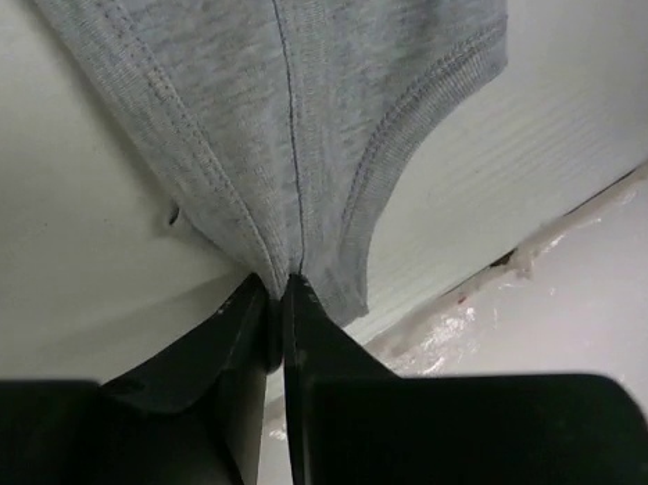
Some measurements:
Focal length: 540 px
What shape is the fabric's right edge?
The fabric's right edge is a concave curve.
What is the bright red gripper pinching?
The gripper is black; it's pinching fabric.
The surface at column 357, row 255 farther than the shirt near column 275, row 53 by?
Roughly 3.8 cm.
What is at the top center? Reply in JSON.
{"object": "grey fabric garment"}
